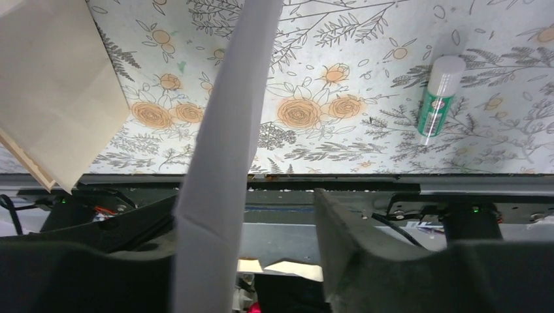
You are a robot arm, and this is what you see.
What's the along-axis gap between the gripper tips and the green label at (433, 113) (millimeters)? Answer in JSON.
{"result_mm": 88}

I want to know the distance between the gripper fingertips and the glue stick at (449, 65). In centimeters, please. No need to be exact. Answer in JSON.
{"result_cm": 15}

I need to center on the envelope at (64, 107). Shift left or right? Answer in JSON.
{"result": "left"}

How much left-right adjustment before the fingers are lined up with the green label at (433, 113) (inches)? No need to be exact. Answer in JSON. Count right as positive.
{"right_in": 5}

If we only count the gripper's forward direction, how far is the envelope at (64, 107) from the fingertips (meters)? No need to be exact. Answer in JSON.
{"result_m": 0.07}

